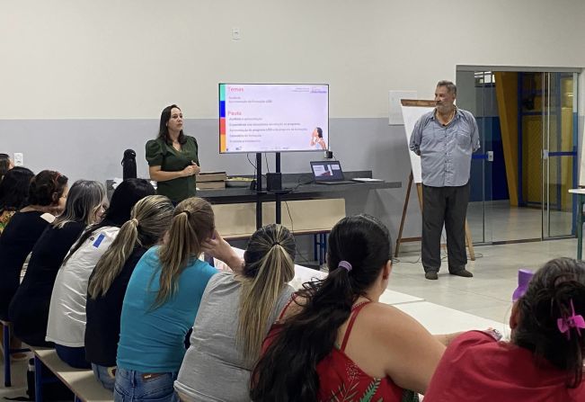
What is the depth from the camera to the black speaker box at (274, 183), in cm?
719.1
